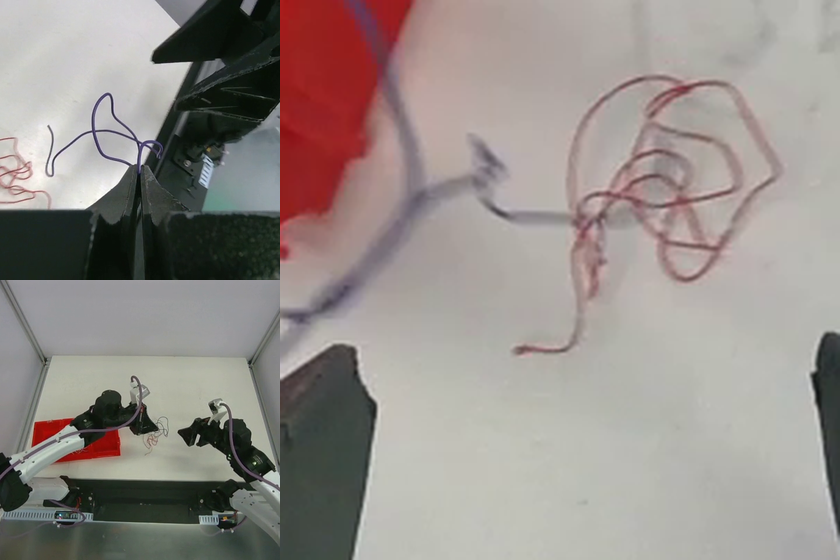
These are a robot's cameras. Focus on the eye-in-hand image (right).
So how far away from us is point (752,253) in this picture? 37.9 centimetres
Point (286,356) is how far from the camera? 45.8 centimetres
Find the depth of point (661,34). 41.8 centimetres
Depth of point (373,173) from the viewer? 46.2 centimetres
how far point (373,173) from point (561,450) 15.1 centimetres
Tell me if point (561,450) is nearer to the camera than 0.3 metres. no
